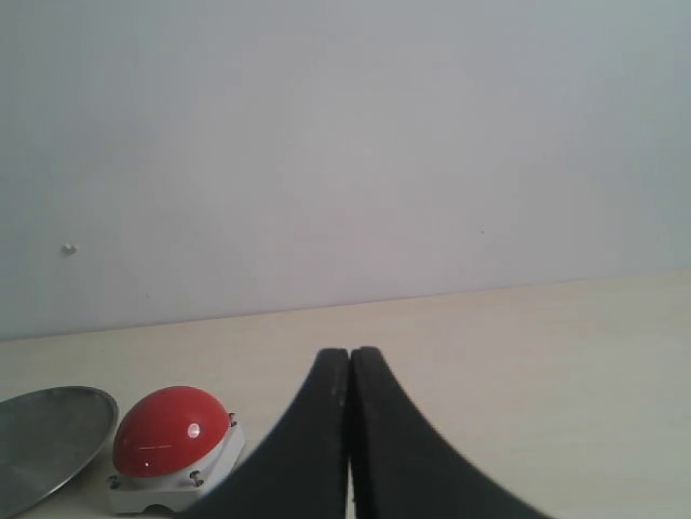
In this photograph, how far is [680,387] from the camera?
0.485 m

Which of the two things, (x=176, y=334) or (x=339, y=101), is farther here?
(x=176, y=334)

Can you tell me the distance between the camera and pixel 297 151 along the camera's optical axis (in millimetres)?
675

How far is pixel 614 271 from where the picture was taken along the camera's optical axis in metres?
0.733

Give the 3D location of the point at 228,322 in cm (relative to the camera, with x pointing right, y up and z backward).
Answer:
(-15.9, -11.5, -73.6)

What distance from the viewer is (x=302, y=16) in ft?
2.027

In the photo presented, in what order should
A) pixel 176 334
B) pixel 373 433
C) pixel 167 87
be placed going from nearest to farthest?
1. pixel 373 433
2. pixel 167 87
3. pixel 176 334

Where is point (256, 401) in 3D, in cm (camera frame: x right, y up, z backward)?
(-8.9, -16.5, -54.6)

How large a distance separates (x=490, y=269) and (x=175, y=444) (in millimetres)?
478

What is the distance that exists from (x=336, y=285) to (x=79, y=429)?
0.353m

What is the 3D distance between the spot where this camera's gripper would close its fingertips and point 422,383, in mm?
442

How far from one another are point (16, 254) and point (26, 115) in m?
0.193

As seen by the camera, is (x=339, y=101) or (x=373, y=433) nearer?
(x=373, y=433)

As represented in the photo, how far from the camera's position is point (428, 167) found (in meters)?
0.681

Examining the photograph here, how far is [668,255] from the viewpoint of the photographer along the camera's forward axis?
28.50 inches

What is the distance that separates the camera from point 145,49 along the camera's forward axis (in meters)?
0.631

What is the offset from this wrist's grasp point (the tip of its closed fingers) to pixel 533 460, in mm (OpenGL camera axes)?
(148, -139, -302)

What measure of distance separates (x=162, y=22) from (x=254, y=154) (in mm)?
180

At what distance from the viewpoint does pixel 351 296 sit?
0.748 m

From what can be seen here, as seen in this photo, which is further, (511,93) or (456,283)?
(456,283)

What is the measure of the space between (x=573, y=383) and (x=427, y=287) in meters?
0.263

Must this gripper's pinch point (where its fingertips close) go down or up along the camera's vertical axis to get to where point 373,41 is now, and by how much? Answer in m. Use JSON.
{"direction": "up", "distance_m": 0.266}

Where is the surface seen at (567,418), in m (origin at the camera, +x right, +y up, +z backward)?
(0.193, -0.155, -0.464)

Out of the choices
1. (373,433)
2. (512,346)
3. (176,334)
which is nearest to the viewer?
(373,433)

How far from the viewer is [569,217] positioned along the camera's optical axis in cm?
70.6

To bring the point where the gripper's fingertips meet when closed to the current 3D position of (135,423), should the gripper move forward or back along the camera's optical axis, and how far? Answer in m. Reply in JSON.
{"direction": "forward", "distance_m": 0.294}

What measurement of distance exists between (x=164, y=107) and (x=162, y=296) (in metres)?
0.261
